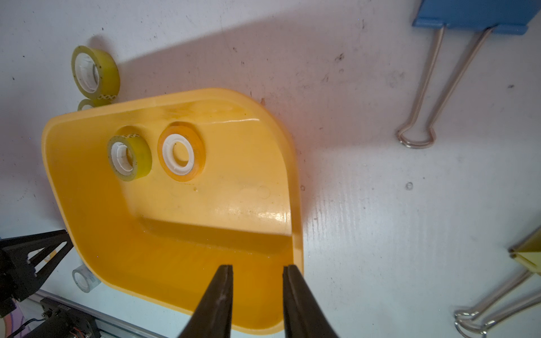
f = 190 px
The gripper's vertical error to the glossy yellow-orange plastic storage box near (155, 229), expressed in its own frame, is 9.1 cm down.
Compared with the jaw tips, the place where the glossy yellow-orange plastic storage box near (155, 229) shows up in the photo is higher.
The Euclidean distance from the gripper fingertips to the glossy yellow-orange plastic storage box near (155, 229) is 21.2 cm.
